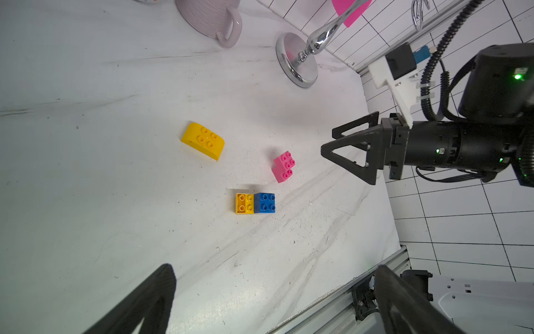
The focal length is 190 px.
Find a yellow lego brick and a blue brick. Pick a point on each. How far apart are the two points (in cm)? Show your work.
Yellow lego brick: pixel (204, 140), depth ≈ 29.7 cm
Blue brick: pixel (264, 198), depth ≈ 31.9 cm
Difference in the image plane ≈ 12.9 cm
Depth difference = 31.9 - 29.7 = 2.2 cm
Distance = √(difference in the image plane² + depth difference²) = √(12.9² + 2.2²) = 13.1 cm
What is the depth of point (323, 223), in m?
0.458
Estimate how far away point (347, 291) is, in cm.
45.4
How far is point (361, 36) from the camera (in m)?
0.674
